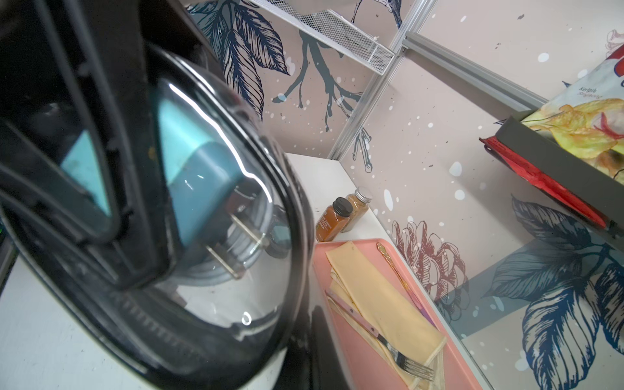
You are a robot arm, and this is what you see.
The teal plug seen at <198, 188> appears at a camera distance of 2.3in.
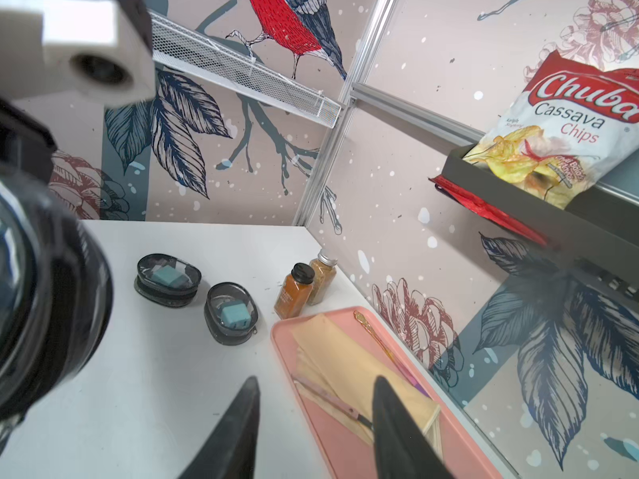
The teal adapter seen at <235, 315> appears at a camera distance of 17.6in.
